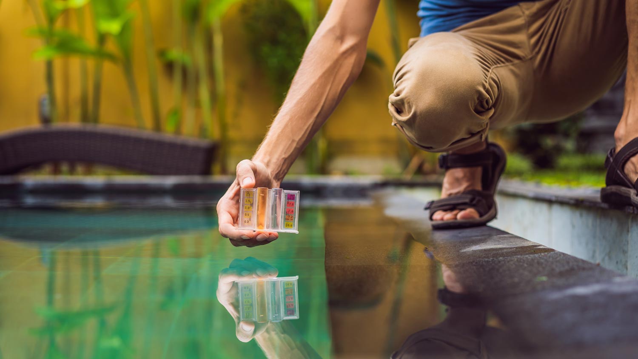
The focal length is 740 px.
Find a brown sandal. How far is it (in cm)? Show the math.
Position in the image: (472, 195)
Endpoints: (448, 228), (496, 144)
Span in pixels = sqrt((496 - 448)^2 + (228 - 144)^2) = 97 px
Physical span: about 17.1 cm
Distance = focal length * physical span / span in pixels = 740 * 17.1 / 97 = 130.5 cm
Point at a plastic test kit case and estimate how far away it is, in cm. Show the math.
Position in the image: (269, 209)
Endpoints: (240, 207), (298, 212)
Span in pixels = sqrt((298 - 240)^2 + (212 - 207)^2) = 58 px
Physical span: about 7.9 cm
Distance = focal length * physical span / span in pixels = 740 * 7.9 / 58 = 100.8 cm
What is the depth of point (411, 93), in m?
1.089
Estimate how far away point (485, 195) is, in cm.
128.4
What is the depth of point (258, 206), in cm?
98.3
